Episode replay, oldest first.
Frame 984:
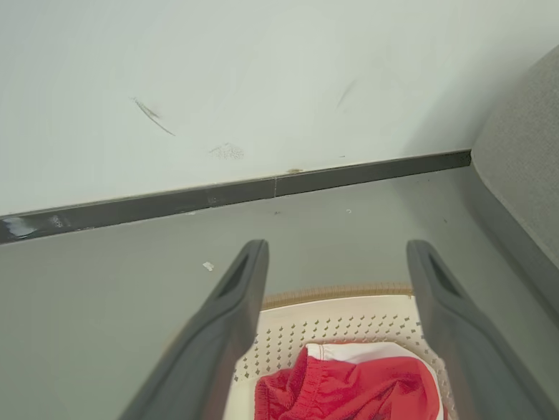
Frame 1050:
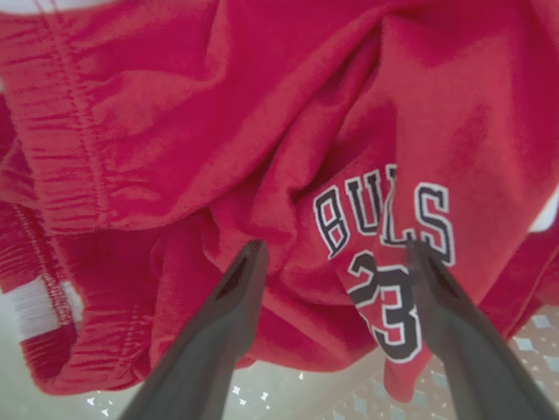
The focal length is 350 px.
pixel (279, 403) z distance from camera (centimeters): 17.2
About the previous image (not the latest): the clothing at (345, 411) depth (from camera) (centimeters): 32.4
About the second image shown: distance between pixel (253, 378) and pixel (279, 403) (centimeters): 1.8
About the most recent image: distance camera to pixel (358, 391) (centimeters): 16.0
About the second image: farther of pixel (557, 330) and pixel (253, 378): pixel (253, 378)
